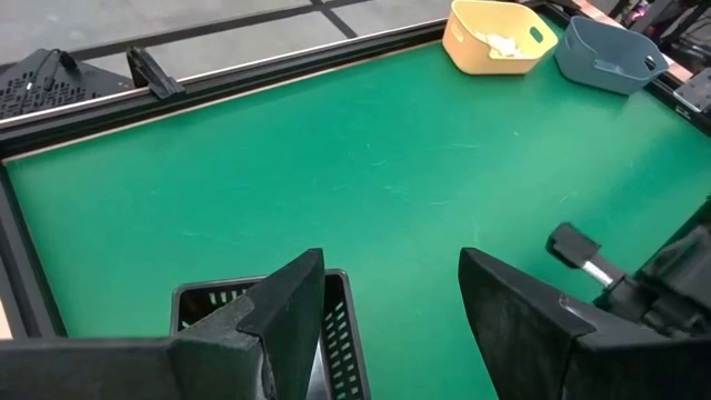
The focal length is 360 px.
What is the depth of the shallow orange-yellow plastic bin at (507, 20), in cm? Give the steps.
Actual size ≈ 17.6 cm
Edges: (443, 37), (556, 37)
Apparent size = 556 − 443 = 113 px
Depth = focal length × actual size ÷ apparent size = 360 × 17.6 ÷ 113 = 56.1 cm
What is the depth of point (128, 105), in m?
0.341
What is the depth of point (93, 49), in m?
1.491
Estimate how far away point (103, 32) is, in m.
1.554
